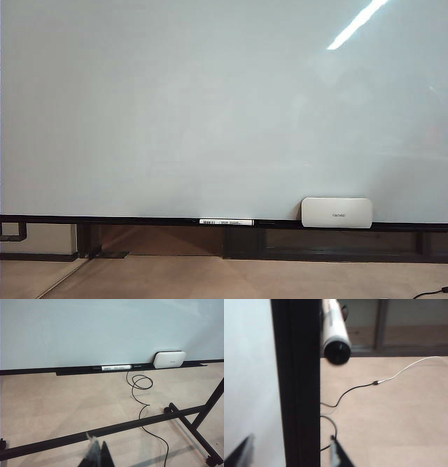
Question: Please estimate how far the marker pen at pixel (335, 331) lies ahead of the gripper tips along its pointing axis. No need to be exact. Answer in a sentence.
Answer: The along-axis distance from the fingertips to the marker pen at pixel (335, 331) works out to 6cm.

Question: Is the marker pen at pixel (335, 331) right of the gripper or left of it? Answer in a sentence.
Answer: To center on the marker pen at pixel (335, 331), the arm must translate right.

